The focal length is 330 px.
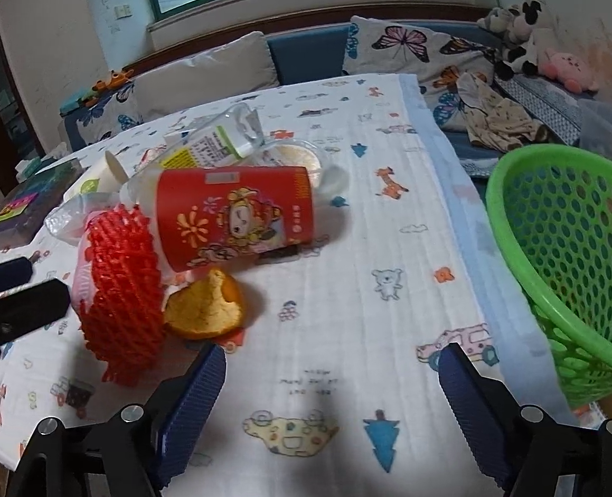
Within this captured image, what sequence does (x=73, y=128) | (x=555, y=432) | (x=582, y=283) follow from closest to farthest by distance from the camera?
1. (x=555, y=432)
2. (x=582, y=283)
3. (x=73, y=128)

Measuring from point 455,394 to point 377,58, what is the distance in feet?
4.026

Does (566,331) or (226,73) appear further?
(226,73)

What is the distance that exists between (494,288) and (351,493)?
0.484 feet

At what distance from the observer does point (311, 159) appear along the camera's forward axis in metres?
0.296

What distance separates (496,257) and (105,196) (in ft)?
1.198

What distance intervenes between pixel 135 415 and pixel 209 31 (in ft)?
7.166

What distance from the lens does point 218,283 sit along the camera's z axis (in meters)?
0.207

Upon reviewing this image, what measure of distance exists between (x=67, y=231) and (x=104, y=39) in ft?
5.618

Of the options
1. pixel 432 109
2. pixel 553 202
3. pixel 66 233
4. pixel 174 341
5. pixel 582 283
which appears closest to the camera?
pixel 174 341

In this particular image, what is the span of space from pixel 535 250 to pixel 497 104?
818 mm

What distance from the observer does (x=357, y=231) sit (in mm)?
246

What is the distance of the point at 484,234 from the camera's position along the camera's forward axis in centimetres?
21.3

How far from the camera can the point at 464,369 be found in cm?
8.9

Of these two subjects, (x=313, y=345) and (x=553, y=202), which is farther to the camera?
(x=553, y=202)

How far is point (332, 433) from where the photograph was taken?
14.4cm

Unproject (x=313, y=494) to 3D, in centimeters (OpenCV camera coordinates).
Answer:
(0.1, 11.6, 12.2)

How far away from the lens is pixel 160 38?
1.667 metres

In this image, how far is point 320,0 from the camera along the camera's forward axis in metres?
1.508

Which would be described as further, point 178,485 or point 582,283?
point 582,283

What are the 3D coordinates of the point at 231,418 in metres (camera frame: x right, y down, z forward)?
(-0.043, 0.093, 0.159)

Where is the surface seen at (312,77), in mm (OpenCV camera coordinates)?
(17, -696, 1196)

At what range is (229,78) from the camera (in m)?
1.115
